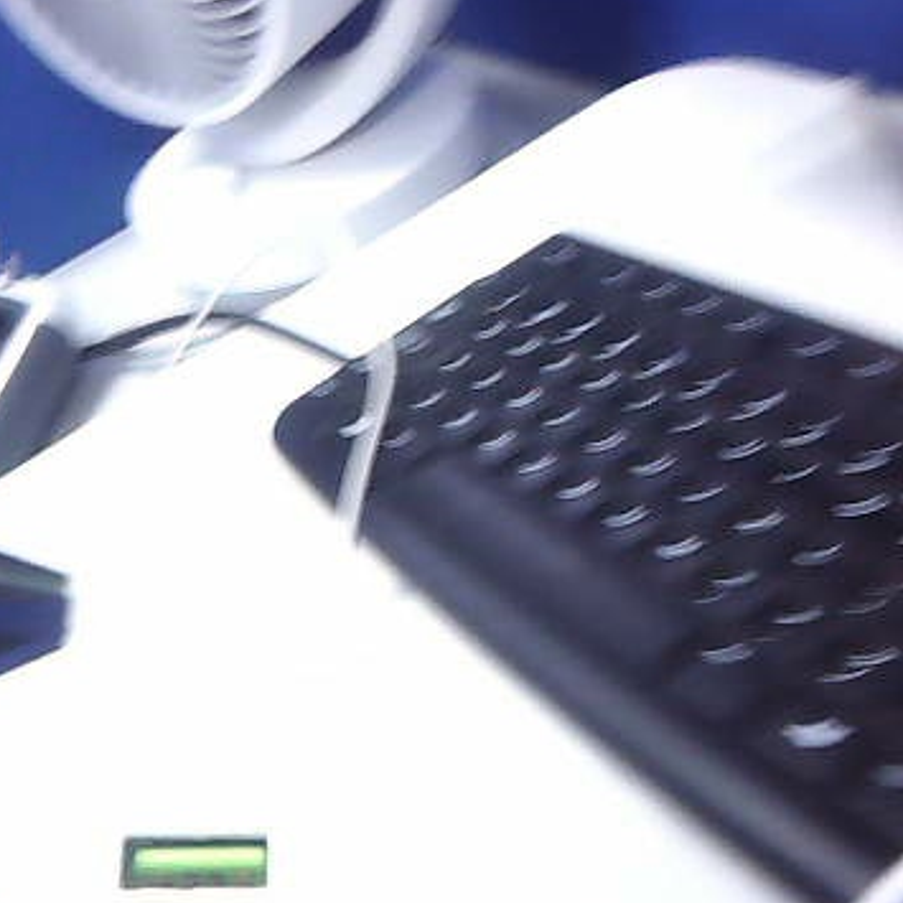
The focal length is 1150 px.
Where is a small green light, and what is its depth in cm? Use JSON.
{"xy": [156, 863], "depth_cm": 9.0}
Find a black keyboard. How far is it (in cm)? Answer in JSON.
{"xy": [794, 558], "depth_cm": 28.4}
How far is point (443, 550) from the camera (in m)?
0.334
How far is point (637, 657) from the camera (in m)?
0.278
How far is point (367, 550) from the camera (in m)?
0.395
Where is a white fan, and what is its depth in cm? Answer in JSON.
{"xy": [184, 19], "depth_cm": 54.9}
